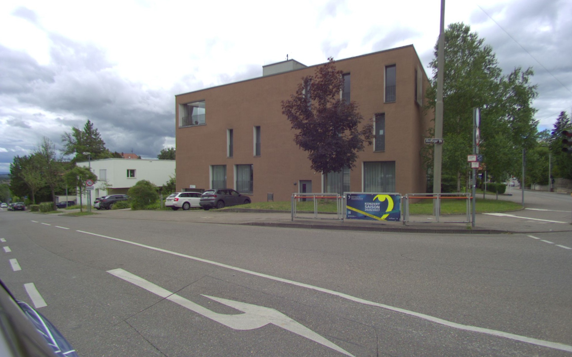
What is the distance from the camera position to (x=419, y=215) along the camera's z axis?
12463mm

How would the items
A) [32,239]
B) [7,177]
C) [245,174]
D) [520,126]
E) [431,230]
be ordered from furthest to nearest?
[7,177] > [245,174] > [520,126] > [32,239] > [431,230]

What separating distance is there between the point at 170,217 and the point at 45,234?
7.21 m

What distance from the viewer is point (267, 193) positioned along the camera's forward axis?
25.3 m

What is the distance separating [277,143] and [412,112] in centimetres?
1040

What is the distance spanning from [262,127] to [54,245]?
1839 centimetres

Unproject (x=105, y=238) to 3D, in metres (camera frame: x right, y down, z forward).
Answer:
(-5.95, 1.93, 9.73)

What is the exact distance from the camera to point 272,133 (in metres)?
24.9

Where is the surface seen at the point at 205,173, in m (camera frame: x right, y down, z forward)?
(-7.92, -0.50, 29.10)

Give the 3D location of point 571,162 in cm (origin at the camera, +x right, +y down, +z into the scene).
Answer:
(4811, -266, 5105)

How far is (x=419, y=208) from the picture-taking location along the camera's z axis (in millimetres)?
14149

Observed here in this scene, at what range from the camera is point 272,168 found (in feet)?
81.9

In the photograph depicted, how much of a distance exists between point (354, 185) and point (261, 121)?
9.66 metres

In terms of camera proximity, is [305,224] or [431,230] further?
[305,224]

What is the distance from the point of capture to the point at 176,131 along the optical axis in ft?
103

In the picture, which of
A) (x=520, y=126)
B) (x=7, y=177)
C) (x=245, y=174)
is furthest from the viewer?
(x=7, y=177)

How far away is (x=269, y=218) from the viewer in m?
13.7

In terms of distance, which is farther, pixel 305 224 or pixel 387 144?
pixel 387 144

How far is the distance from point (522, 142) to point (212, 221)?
19.9 m

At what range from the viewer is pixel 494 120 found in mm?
18899

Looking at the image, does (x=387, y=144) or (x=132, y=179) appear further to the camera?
(x=132, y=179)

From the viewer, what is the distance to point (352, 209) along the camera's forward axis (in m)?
10.6

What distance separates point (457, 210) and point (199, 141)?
23276mm
